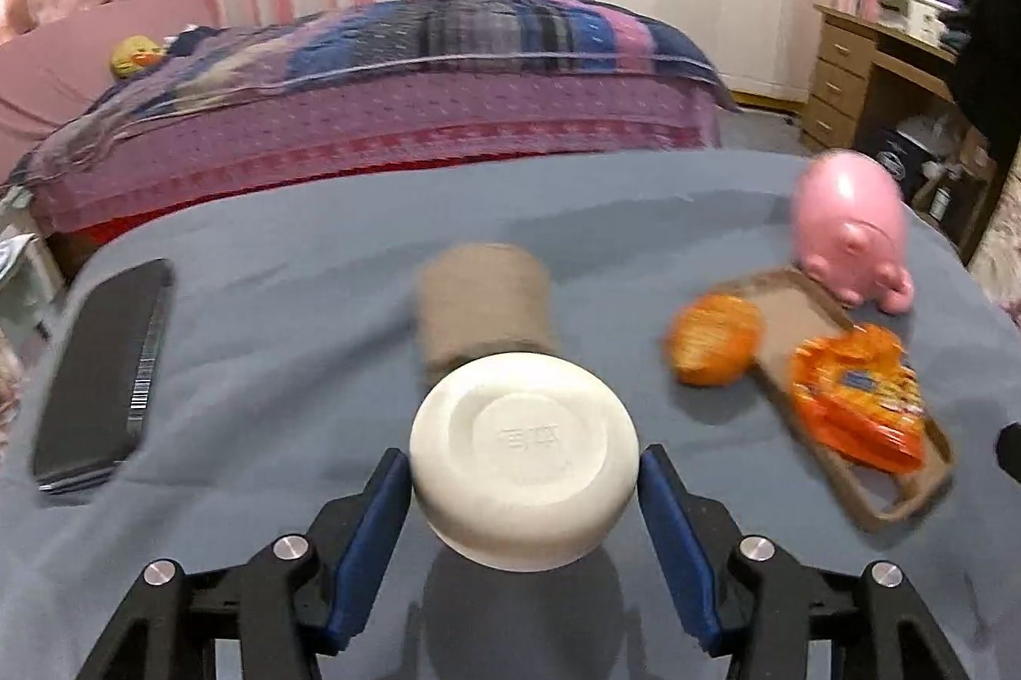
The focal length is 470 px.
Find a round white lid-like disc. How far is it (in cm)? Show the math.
Position in the image: (522, 447)
Edge pixels: (413, 481), (638, 441)
Size in the image = √((638 − 413)² + (481 − 441)²) = 229 px
Physical size ≈ 5.7 cm
Depth = focal length × physical size / size in the image = 470 × 5.7 / 229 = 11.7 cm
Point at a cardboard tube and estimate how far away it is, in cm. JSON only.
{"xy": [484, 309], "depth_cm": 17.3}
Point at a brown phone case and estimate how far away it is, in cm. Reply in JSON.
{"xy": [797, 306], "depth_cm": 22.1}
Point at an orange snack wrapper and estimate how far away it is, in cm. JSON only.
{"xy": [858, 401], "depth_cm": 15.3}
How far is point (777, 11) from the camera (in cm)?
183.7
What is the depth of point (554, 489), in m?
0.105
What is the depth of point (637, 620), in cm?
12.3
